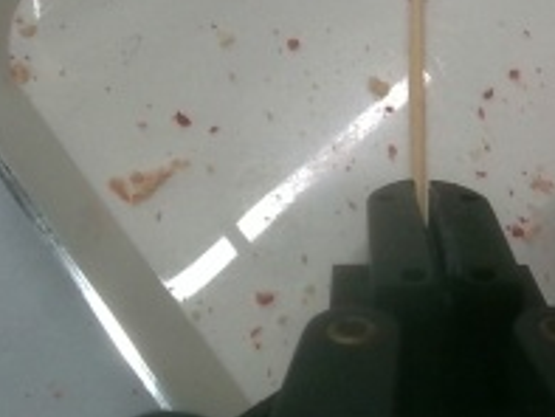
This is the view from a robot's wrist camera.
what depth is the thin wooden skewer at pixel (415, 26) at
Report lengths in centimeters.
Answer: 12.3 cm
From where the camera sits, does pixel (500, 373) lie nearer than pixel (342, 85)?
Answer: yes
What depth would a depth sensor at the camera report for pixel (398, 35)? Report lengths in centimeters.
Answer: 12.3 cm
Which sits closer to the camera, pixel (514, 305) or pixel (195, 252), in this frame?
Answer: pixel (514, 305)
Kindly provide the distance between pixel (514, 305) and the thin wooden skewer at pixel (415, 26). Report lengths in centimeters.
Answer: 7.1 cm
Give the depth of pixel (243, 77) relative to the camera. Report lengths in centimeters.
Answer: 12.1 cm
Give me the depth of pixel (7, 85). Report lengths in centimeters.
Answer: 11.8 cm
